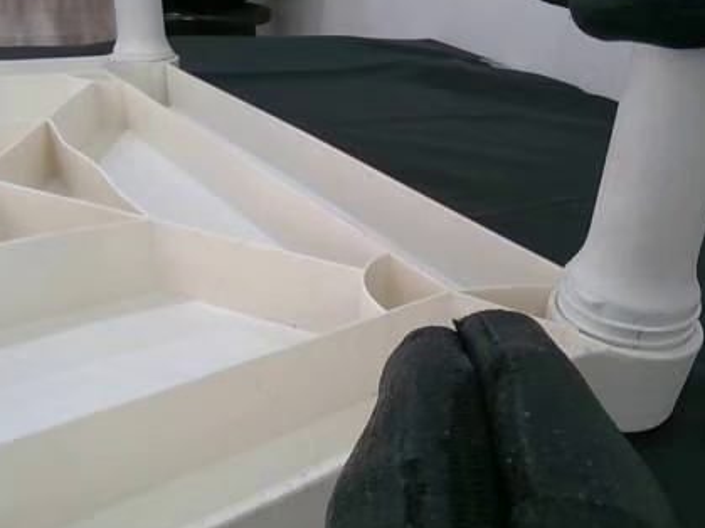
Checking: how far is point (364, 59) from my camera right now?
Estimated at 84.6 cm.
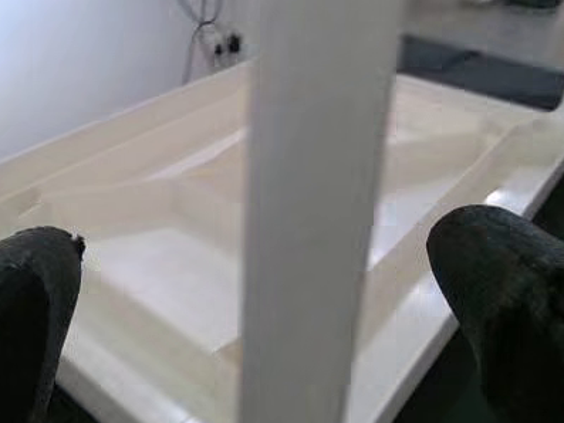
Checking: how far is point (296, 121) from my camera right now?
Estimated at 8.6 cm.
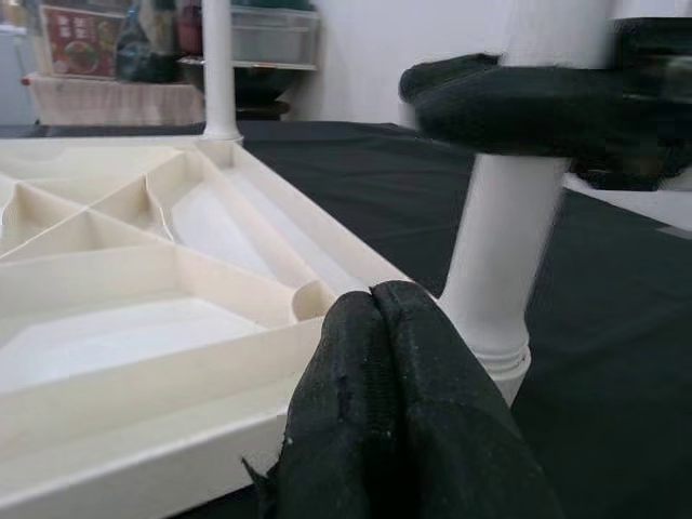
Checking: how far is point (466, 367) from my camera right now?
Estimated at 6.7 cm.
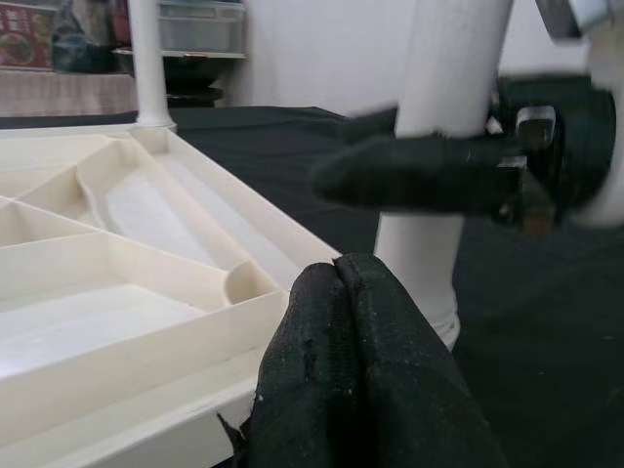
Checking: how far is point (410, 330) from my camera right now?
Estimated at 6.6 cm.
